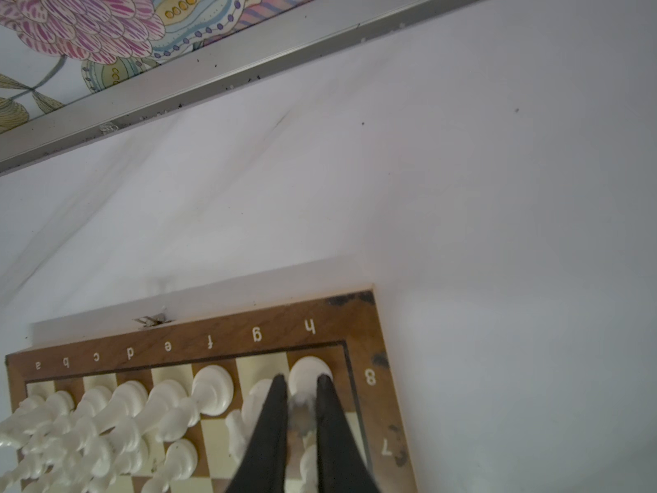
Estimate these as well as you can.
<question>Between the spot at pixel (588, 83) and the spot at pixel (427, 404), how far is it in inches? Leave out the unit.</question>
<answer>5.1</answer>
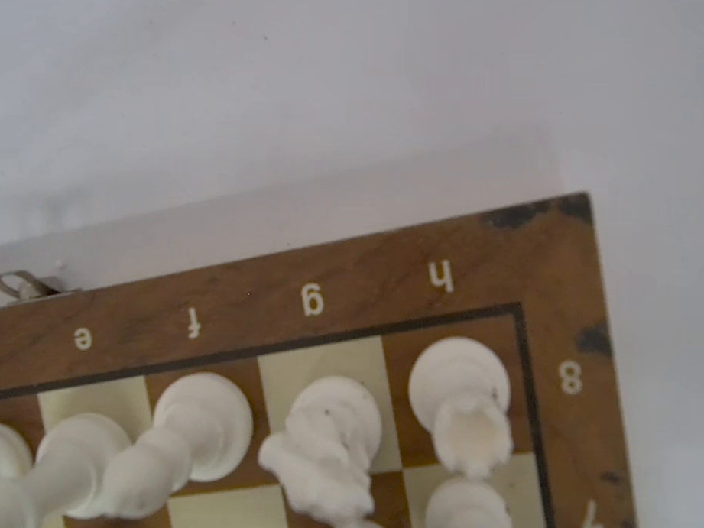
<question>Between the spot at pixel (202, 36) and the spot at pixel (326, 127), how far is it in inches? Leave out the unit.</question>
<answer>1.3</answer>
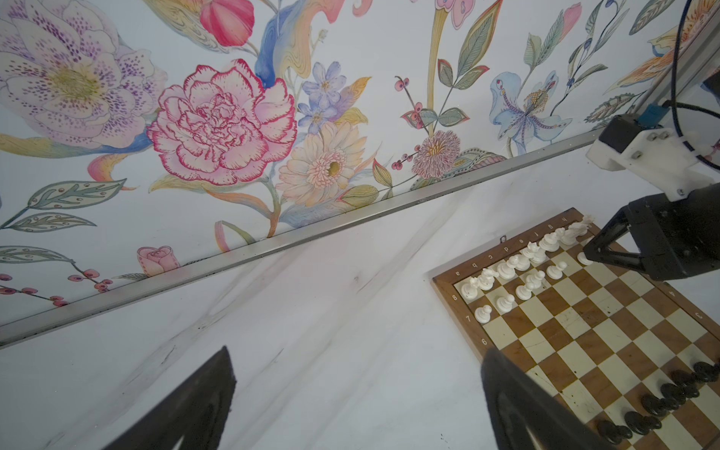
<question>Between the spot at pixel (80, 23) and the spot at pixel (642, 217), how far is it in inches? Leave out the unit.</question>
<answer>19.0</answer>
